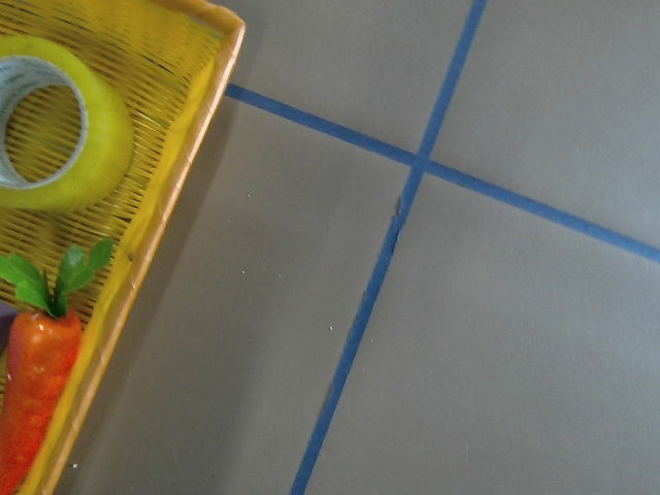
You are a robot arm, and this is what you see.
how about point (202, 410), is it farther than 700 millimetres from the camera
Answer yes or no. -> no
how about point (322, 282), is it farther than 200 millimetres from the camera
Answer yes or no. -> yes
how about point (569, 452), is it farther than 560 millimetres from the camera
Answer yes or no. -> no
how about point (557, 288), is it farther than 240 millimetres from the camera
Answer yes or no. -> yes
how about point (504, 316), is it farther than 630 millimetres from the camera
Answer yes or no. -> no
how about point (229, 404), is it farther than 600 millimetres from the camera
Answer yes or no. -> no
